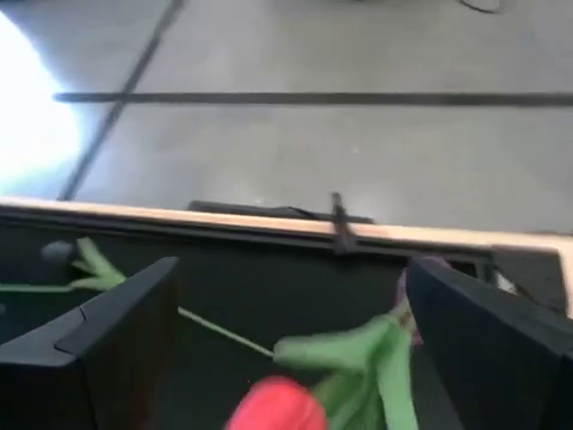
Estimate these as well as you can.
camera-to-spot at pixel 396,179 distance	4.8 ft.
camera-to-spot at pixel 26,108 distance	7.1 ft.
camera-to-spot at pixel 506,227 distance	4.3 ft.
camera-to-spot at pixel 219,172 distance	5.4 ft.
